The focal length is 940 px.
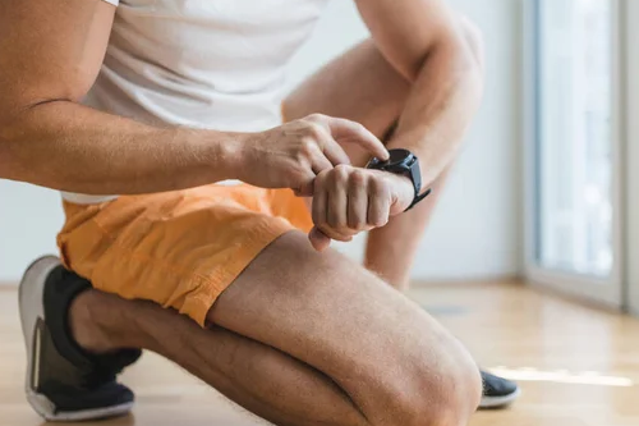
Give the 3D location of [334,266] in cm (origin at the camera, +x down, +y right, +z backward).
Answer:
(7, 2, -119)

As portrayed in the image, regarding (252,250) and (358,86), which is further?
(358,86)

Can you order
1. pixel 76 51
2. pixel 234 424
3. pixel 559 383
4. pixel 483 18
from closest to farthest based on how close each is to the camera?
pixel 76 51, pixel 234 424, pixel 559 383, pixel 483 18

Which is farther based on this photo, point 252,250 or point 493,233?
point 493,233

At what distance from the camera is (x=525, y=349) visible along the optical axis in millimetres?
2086

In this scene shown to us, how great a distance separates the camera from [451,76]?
142cm

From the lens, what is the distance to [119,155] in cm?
107

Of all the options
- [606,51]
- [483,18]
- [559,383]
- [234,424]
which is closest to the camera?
[234,424]

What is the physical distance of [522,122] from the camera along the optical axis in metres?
4.03

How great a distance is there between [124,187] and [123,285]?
0.20m

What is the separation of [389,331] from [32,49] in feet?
1.78

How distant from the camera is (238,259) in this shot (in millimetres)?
1179

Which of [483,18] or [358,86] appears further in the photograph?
[483,18]

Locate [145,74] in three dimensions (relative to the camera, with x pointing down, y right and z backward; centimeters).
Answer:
(-19, -24, -129)

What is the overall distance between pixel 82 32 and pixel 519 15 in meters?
3.18

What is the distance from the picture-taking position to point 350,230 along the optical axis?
1031mm

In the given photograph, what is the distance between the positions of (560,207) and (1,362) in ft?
8.10

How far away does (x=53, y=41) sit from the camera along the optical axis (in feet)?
3.64

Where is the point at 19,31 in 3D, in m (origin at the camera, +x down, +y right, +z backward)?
(-0.21, -0.35, -1.10)

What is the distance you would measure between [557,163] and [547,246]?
1.13 ft

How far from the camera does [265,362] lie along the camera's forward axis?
1144mm

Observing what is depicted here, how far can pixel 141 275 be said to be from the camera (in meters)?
1.22

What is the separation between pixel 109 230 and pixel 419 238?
1.73 feet
